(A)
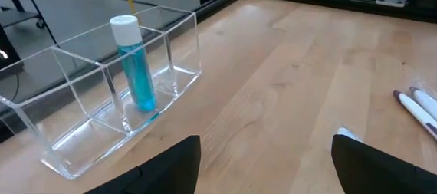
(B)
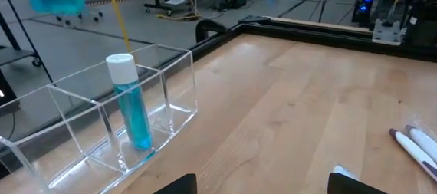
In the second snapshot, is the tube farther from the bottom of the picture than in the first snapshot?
No
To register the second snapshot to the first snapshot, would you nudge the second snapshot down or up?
Up
